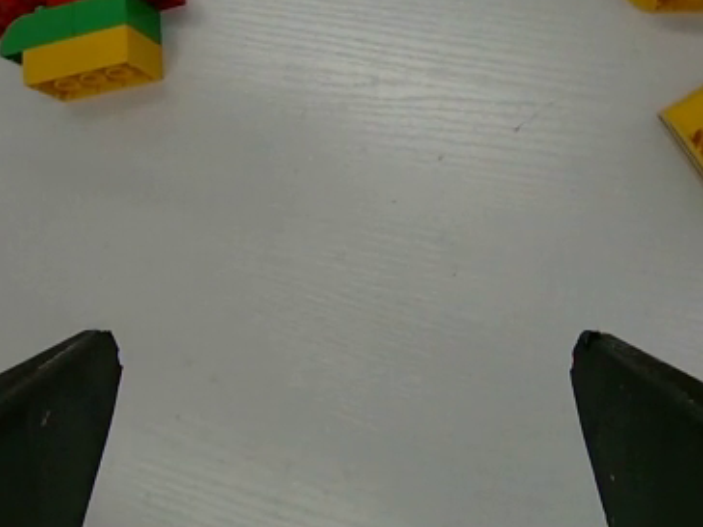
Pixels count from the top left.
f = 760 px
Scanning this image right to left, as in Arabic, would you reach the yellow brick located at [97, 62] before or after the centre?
after
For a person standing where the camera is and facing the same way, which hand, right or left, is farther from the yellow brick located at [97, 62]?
right
